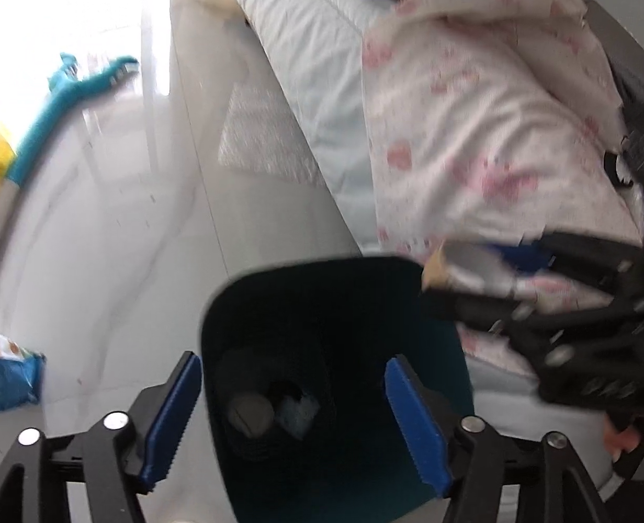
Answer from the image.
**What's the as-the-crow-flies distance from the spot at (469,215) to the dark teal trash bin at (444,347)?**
approximately 12.7 centimetres

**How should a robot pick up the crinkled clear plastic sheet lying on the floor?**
Pinch a raised fold of it gently and lift slowly, since it is thin and light.

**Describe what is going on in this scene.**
Black gripper jaws with blue pads are positioned over an open container that has a few items at the bottom. Another black gripper reaches in from the right, next to white bedding with a pink pattern. The floor is shiny and pale, with a few objects scattered on it.

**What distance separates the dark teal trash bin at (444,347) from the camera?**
approximately 29.0 centimetres

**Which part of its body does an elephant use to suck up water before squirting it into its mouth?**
An elephant uses its trunk to suck up water.

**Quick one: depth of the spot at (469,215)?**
approximately 25.2 centimetres

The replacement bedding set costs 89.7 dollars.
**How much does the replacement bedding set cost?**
The replacement bedding set costs 89.7 dollars.

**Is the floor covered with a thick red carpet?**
No, it isn't.

